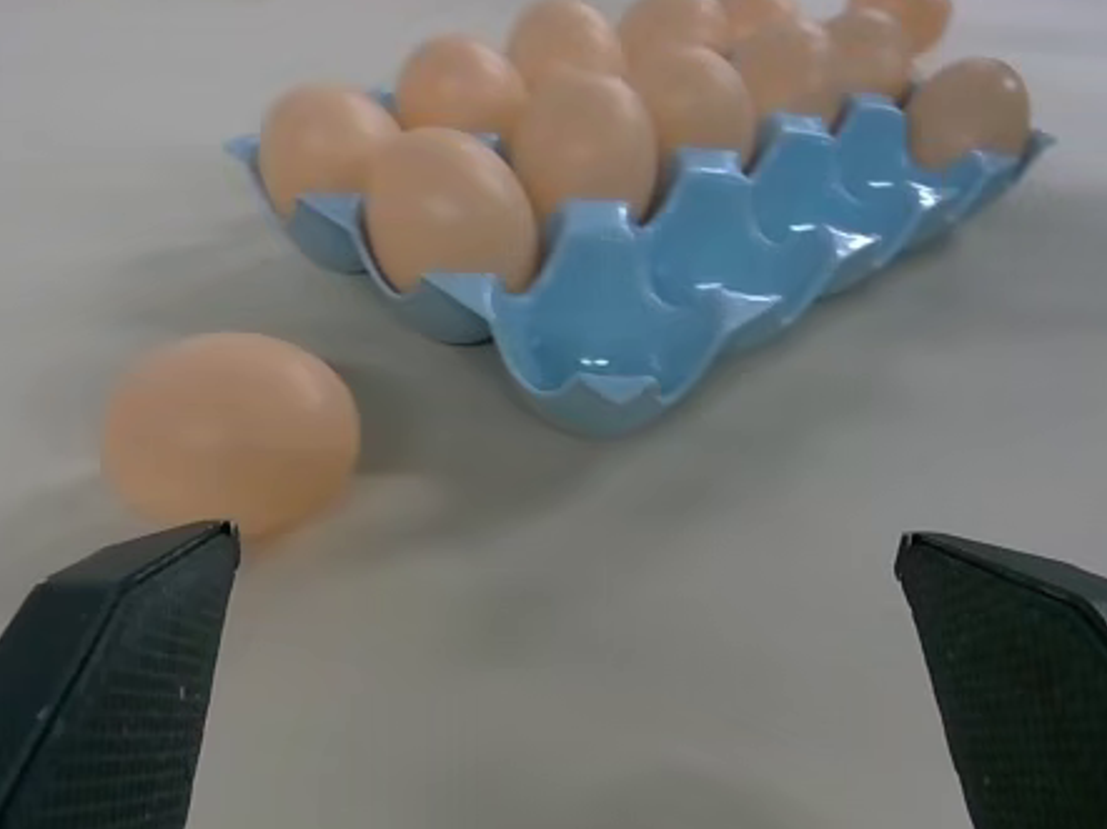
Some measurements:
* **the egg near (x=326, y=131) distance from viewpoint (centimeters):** 24.6
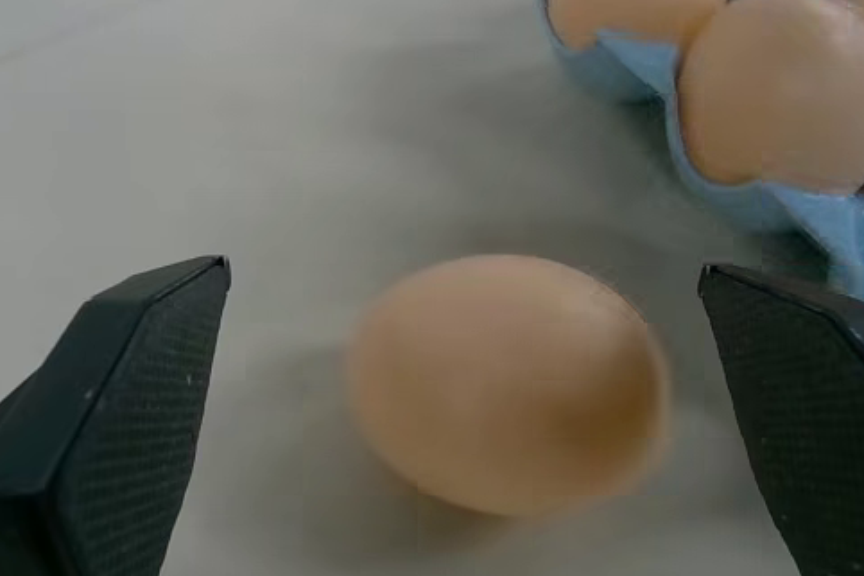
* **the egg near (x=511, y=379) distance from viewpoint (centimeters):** 9.5
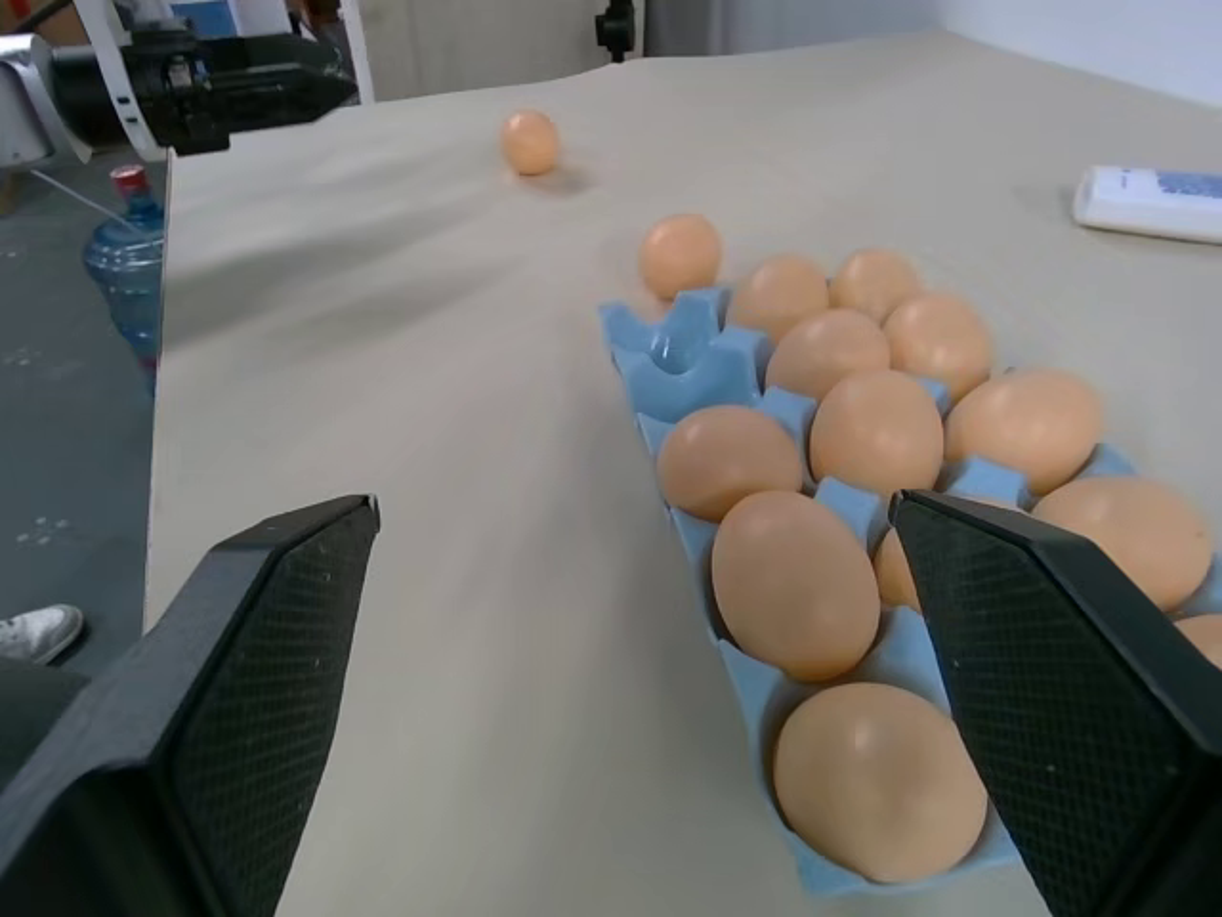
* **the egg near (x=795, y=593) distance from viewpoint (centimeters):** 19.7
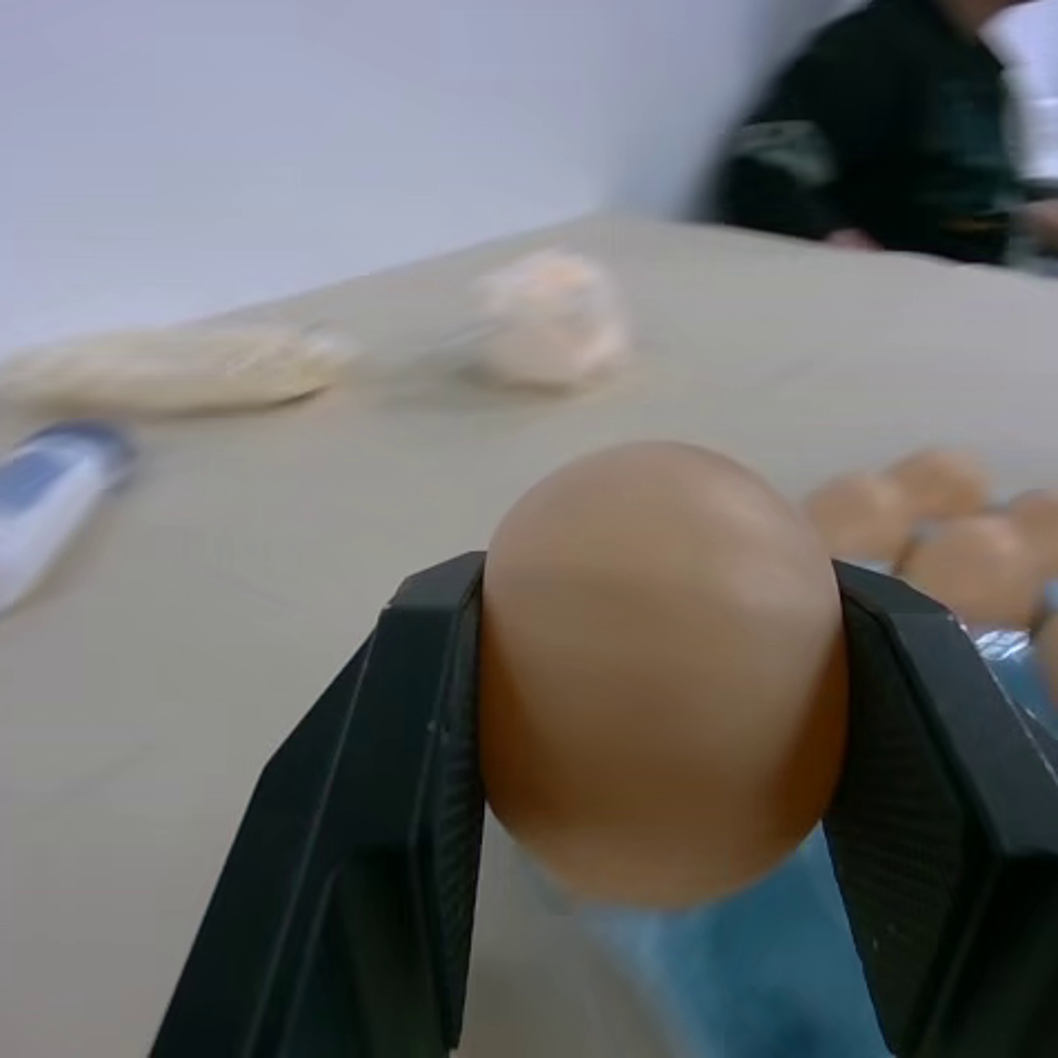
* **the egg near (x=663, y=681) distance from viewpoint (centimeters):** 7.8
